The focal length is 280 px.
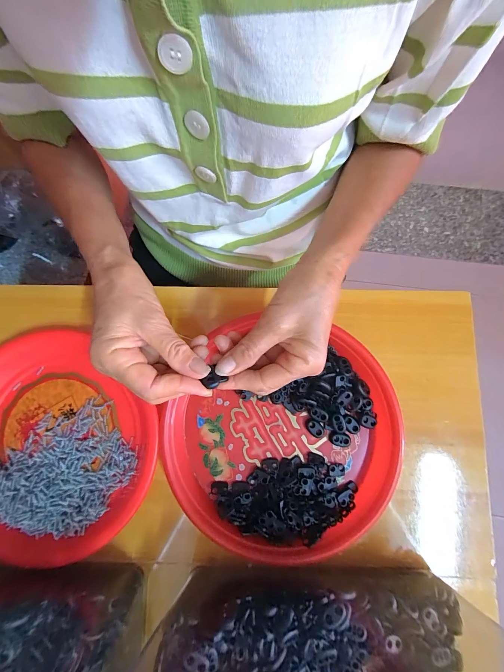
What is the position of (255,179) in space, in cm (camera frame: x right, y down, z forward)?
(0.3, -12.3, 21.7)

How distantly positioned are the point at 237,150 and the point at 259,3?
73 millimetres

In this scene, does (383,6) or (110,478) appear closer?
(383,6)

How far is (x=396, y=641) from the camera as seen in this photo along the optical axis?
25.3cm

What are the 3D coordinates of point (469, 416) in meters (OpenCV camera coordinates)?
(0.255, 0.094, 0.326)

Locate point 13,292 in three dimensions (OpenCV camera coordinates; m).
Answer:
(-0.302, -0.055, 0.352)

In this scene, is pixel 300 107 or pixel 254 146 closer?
pixel 300 107

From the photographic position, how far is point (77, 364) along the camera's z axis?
1.055ft

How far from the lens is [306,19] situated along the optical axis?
0.432 ft

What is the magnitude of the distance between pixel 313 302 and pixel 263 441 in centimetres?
17.4

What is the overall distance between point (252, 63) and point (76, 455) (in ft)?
1.20

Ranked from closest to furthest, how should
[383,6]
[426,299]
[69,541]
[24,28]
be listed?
1. [383,6]
2. [24,28]
3. [69,541]
4. [426,299]

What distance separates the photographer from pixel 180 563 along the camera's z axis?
0.39 m

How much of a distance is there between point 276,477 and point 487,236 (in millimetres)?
1044

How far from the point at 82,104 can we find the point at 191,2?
9.4cm

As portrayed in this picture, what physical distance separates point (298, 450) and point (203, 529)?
122mm

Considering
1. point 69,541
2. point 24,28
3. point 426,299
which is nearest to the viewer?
point 24,28

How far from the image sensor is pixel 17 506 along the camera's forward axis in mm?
281

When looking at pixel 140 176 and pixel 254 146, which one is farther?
pixel 140 176

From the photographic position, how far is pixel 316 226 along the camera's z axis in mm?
335

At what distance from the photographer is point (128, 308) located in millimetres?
205

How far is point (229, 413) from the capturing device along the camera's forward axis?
0.31 metres

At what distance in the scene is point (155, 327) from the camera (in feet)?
0.69
